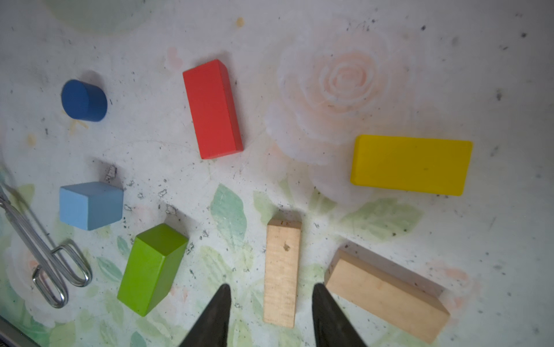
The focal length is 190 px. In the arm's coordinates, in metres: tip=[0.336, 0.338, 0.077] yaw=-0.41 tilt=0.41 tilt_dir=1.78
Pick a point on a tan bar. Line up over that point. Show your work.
Tan bar: at (281, 270)
Going straight down, the gripper lands at: (286, 248)
Error right in the picture: about -0.003 m
Error up in the picture: about -0.016 m
Picture right, in the arm's axes = (cos(yaw), sin(yaw)) = (cos(-0.41), sin(-0.41)) = (0.917, -0.399)
Picture up, in the arm's axes = (-sin(yaw), cos(yaw)) = (0.399, 0.917)
Move = error right * picture right + error up * picture up = -0.003 * (0.917, -0.399) + (-0.016) * (0.399, 0.917) = (-0.009, -0.013) m
New position = tip + move = (0.336, 0.338) + (-0.009, -0.013) = (0.327, 0.325) m
Length of the move = sqrt((-0.009)^2 + (-0.013)^2) = 0.016 m
Lined up before moving (within 0.02 m)? 0.016 < 0.02, so yes
